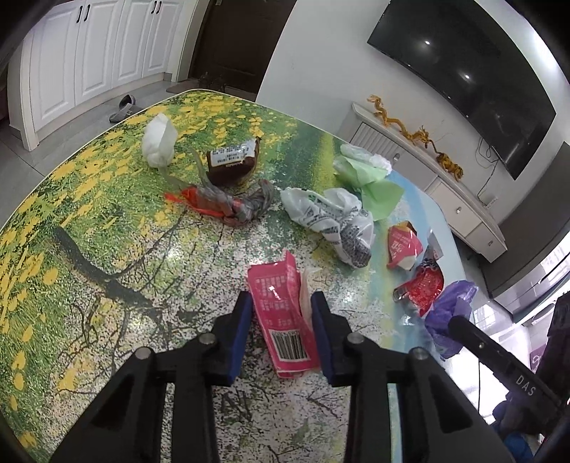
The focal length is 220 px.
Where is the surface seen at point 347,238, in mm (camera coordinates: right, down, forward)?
(51, -1, 165)

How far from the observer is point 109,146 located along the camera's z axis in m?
0.176

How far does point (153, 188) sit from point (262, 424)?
0.197 metres

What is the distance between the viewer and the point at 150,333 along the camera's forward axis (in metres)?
0.103

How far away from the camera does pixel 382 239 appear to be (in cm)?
23.4

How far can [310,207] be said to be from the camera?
7.03 inches

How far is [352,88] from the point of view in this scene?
1.066 metres

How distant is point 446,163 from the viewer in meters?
1.071

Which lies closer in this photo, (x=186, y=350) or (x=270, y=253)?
(x=186, y=350)

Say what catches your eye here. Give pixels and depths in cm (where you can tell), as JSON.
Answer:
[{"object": "barcode", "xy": [289, 345], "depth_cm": 10.8}, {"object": "yellow-flower meadow", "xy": [88, 228]}, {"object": "pale green plastic bag", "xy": [371, 182], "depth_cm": 24.0}, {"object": "white label", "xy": [233, 154], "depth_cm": 16.9}, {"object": "crumpled white printed carrier bag", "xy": [331, 221], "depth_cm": 16.1}]

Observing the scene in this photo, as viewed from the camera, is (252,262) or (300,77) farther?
(300,77)

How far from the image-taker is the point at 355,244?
169mm

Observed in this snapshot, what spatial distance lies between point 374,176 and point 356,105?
115.6 centimetres

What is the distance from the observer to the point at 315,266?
177mm

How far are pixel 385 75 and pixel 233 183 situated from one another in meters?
1.380

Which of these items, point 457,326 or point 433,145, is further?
point 433,145

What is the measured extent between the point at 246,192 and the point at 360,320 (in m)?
0.149

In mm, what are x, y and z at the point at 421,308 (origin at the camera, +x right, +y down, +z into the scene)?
(128, 62, 163)
